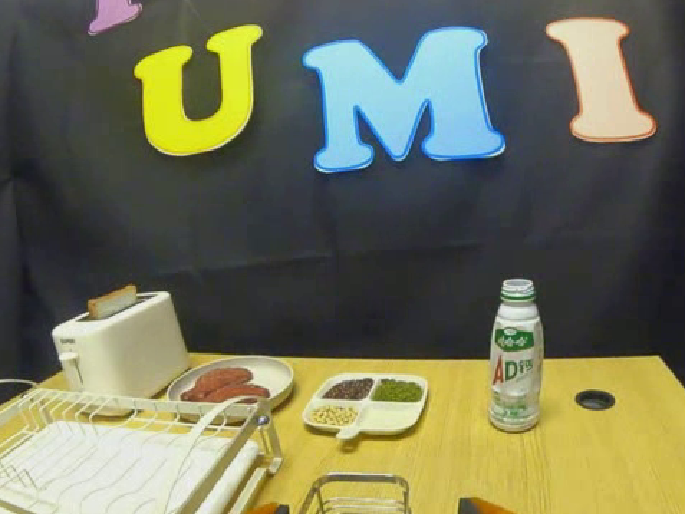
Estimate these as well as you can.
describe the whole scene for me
A light wood table holds kitchen items in front of a dark backdrop with big colorful letters on it. At the left are a white toaster and a wire dish rack, with a plate of reddish-brown food nearby. A sectioned dish of beans or grains sits near the middle, a white and green bottle stands to the right, and part of a wire basket shows at the bottom edge.
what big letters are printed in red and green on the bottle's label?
AD
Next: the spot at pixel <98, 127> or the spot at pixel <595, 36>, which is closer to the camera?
The closer one is the spot at pixel <595, 36>.
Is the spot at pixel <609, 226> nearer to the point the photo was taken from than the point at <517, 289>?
no
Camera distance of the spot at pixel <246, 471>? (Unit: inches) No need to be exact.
Somewhere near 17 inches.
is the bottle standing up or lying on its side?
standing upright
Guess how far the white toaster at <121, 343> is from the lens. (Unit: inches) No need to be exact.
Roughly 25 inches.
